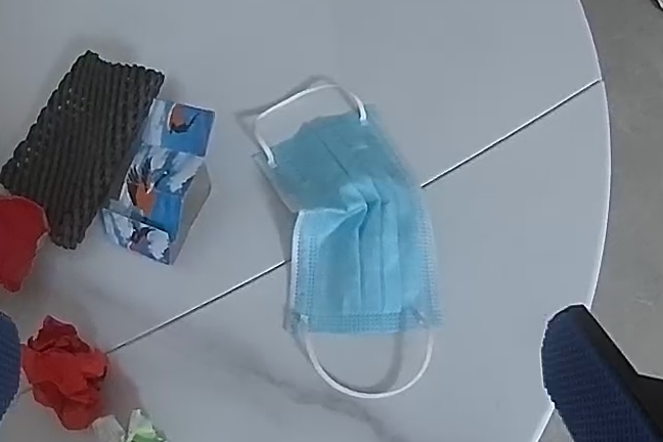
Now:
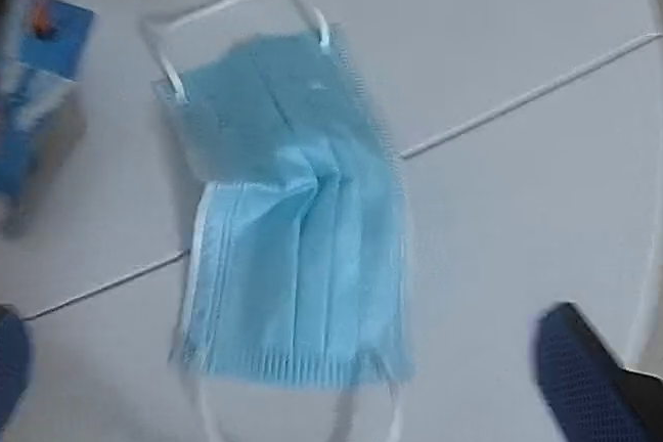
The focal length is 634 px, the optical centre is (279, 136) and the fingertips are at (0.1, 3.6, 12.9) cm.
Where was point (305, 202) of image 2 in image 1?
[360, 218]
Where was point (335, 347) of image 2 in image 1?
[388, 307]
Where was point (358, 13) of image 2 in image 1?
[384, 95]
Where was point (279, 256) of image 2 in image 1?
[347, 254]
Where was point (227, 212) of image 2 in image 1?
[312, 229]
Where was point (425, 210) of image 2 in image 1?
[438, 218]
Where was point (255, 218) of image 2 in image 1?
[330, 231]
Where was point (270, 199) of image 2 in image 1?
[339, 218]
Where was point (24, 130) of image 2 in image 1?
[174, 192]
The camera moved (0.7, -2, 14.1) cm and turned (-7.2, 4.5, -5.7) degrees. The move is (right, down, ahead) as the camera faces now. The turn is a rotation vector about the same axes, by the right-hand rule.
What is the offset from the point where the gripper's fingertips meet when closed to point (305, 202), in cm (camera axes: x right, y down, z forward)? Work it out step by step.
Same point in image 1: (360, 218)
Lens distortion: small
With the camera's turn undone = (360, 218) rotated by (7.2, -4.5, 5.7) degrees = (305, 143)
Parallax in y = 143 − 202 = -59 px
Pixels from centre = 143 − 136 = 7 px
Depth = (focal length × move down − pixels from centre × move ahead) / parallax = (634 × (-2) − 7 × 14.1) / (-59) = (-1268 − 98.7) / (-59) = -1366.7 / (-59) = 23.2 cm
Right of the camera = (x − centre x) × depth / focal length = (305 − 279) × 23.2 / 634 = 1.0 cm
Down from the camera = (y − centre y) × depth / focal length = (202 − 136) × 23.2 / 634 = 2.4 cm
Offset = (right, down, depth) − fingertips = (1.0, 2.4, 23.2) − (0.1, 3.6, 12.9) = (0.9, -1.2, 10.3) cm
Is that point where the fingertips would close? no
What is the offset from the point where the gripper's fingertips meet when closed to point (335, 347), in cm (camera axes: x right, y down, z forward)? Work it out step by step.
Same point in image 1: (388, 307)
Lens distortion: small
With the camera's turn undone = (388, 307) rotated by (7.2, -4.5, 5.7) degrees = (322, 230)
Parallax in y = 230 − 347 = -117 px
Pixels from centre = 230 − 136 = 94 px
Depth = (focal length × move down − pixels from centre × move ahead) / parallax = (634 × (-2) − 94 × 14.1) / (-117) = (-1268 − 1325.4) / (-117) = -2593.4 / (-117) = 22.2 cm
Right of the camera ≈ 2.0 cm
Down from the camera ≈ 7.7 cm
Offset = (right, down, depth) − fingertips = (2.0, 7.7, 22.2) − (0.1, 3.6, 12.9) = (1.9, 4.1, 9.3) cm
Is that point where the fingertips would close? no
